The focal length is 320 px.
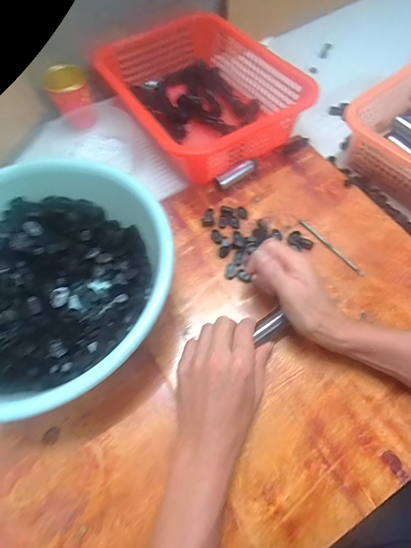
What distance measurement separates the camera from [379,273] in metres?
0.42

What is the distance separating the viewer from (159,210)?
36.4 cm

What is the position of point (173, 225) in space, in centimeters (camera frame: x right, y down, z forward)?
(-4.8, -7.3, 47.4)

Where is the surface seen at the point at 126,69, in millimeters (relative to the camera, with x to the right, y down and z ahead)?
(-149, -385, 596)

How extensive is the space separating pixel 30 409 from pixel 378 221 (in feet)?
1.59

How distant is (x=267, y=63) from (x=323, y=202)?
25.6 centimetres

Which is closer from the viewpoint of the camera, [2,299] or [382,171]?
[2,299]

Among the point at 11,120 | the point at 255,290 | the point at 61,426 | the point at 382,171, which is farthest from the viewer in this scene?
the point at 11,120

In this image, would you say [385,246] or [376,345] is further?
[385,246]

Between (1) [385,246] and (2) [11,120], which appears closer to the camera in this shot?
(1) [385,246]

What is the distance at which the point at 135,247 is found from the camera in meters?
0.41

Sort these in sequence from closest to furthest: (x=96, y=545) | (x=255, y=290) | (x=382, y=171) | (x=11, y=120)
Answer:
(x=96, y=545) → (x=255, y=290) → (x=382, y=171) → (x=11, y=120)

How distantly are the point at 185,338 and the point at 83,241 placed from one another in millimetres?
187

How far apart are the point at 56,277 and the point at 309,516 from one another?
387mm

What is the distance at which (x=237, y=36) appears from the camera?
555mm

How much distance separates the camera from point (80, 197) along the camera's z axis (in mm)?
432

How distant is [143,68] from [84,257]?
43.0 cm

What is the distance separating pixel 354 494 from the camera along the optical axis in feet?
1.04

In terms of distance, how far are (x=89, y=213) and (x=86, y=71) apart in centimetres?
31.2

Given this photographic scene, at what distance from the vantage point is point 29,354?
0.34m

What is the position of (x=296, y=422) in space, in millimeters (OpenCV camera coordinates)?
(100, 164, 350)

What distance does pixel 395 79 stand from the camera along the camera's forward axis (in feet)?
1.75

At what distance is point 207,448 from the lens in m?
0.29
